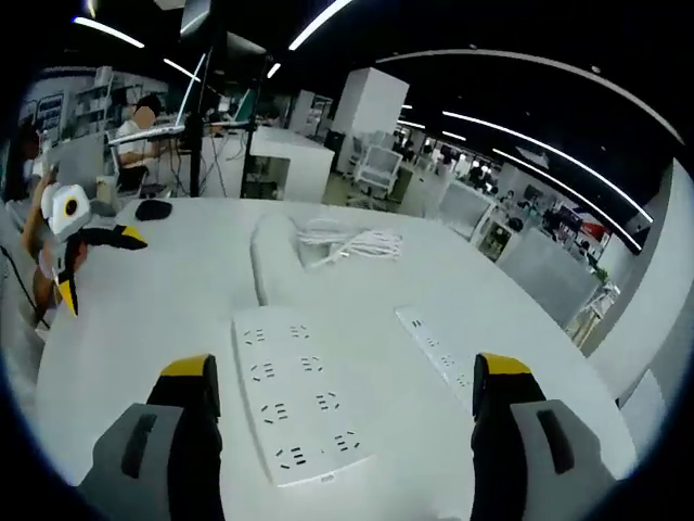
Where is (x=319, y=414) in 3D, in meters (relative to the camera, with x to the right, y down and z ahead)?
(-0.023, 0.139, 0.174)

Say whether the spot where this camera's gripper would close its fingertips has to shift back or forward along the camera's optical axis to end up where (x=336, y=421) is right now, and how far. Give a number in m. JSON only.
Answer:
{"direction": "forward", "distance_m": 0.044}

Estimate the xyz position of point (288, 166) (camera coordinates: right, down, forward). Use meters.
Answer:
(-0.499, -0.829, 1.887)

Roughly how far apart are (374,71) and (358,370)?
495.5 cm

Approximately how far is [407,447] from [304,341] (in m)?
0.172

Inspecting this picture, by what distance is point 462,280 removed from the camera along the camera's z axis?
0.551 m

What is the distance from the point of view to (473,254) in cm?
76.1

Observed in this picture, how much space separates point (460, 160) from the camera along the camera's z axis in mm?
3971

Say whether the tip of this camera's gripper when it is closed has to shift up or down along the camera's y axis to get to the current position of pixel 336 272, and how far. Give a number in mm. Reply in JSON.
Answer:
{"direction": "up", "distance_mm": 31}

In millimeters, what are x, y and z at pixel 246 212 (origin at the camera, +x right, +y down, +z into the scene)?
(-245, -119, 528)

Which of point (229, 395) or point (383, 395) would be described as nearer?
point (229, 395)

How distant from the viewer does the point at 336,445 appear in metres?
0.150

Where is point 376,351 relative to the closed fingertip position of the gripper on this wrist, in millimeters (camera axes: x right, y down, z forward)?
(32, 69, 168)

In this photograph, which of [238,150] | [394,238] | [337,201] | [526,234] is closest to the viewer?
[394,238]

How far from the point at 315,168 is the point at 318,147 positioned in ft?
0.857

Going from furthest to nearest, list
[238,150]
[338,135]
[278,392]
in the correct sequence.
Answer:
1. [338,135]
2. [238,150]
3. [278,392]

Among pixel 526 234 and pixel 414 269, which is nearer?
pixel 414 269

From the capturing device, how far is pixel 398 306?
0.390 metres

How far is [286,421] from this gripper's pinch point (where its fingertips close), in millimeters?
110

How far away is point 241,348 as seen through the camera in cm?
22.1

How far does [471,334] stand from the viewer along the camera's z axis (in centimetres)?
37.4

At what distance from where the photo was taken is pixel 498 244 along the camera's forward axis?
8.087ft

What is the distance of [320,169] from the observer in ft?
6.572

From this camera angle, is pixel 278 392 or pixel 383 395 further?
pixel 383 395

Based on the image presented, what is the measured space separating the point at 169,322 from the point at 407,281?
1.417 feet

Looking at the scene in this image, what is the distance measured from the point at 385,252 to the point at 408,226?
0.315 metres

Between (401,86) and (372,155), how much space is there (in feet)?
8.024
